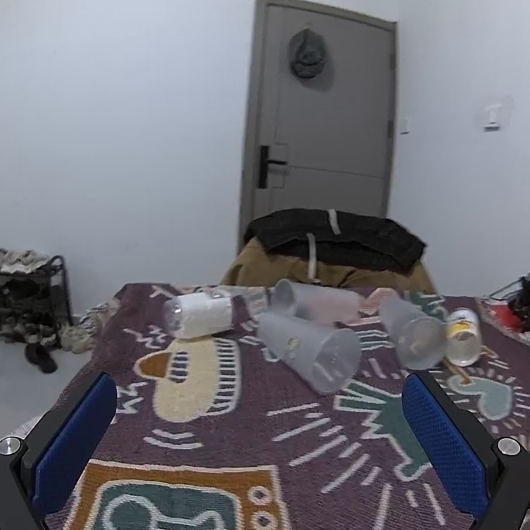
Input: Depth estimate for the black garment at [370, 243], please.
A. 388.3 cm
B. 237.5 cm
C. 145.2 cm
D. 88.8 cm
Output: D
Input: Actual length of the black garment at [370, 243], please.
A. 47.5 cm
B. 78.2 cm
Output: A
